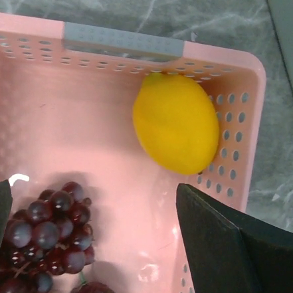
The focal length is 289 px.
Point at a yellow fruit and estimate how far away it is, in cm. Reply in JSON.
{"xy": [177, 124], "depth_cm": 21.8}
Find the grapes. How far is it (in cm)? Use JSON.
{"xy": [46, 241], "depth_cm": 21.4}
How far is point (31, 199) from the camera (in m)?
0.270
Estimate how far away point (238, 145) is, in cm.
22.0
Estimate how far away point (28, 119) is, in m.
0.260
